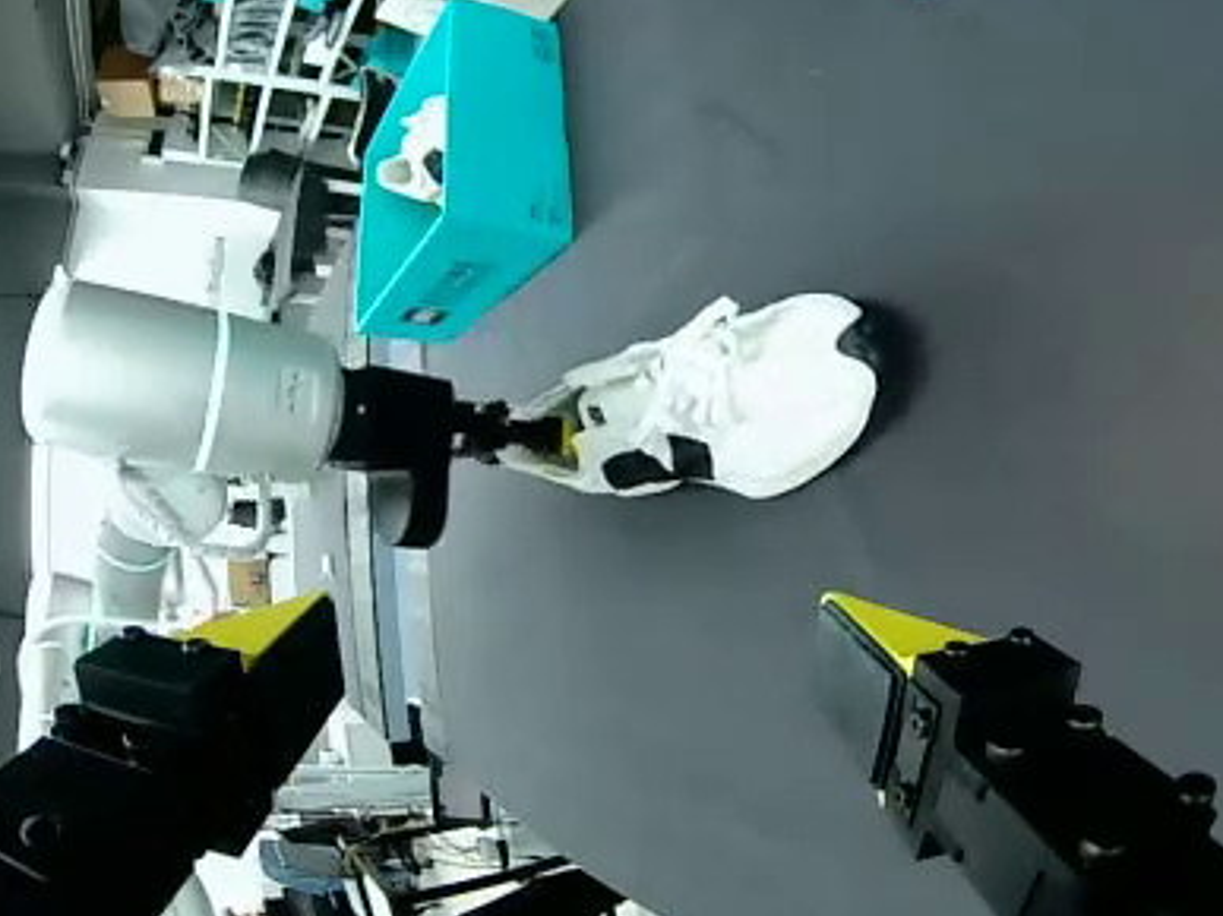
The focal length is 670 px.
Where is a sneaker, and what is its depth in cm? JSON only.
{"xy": [744, 405], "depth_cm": 36.1}
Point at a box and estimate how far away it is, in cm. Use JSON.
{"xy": [437, 266], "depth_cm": 69.2}
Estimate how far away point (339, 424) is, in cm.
38.3
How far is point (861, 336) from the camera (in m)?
0.321
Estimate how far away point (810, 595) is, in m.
0.377
